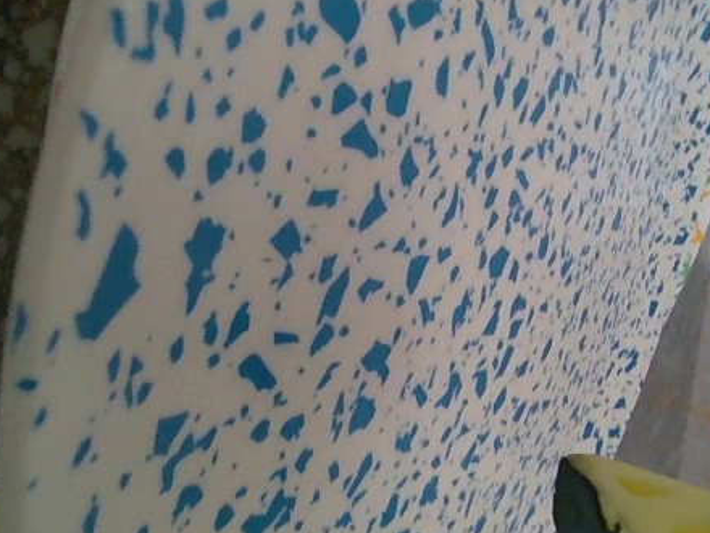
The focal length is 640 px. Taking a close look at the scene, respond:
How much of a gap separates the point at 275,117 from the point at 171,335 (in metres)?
0.029

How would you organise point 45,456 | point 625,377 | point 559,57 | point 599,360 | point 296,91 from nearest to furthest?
point 45,456 → point 296,91 → point 559,57 → point 599,360 → point 625,377

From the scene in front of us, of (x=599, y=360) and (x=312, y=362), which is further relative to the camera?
(x=599, y=360)

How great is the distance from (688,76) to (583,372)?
0.319 feet

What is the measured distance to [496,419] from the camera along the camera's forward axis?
15.7 centimetres

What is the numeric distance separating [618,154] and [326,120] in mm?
113

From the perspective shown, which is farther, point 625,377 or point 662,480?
point 625,377

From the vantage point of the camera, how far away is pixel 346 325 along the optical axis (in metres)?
0.098

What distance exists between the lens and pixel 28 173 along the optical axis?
82mm

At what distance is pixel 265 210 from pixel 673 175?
0.583 ft

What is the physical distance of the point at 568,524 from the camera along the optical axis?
0.087 meters

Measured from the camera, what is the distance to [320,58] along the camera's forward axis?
0.266ft

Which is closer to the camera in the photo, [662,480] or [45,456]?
[45,456]

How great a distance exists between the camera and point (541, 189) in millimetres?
141

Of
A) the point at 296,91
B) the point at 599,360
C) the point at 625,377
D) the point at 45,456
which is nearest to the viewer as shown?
the point at 45,456

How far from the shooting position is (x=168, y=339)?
2.64 inches

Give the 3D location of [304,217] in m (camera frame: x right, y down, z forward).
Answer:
(-0.007, -0.007, 0.087)

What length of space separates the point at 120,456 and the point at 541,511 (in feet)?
0.569

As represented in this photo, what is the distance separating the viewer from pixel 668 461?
0.455 meters

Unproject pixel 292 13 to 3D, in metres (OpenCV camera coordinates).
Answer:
(-0.007, -0.030, 0.075)

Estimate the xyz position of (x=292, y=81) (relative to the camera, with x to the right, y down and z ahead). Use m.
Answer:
(-0.008, -0.023, 0.078)

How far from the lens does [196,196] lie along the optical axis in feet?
0.225
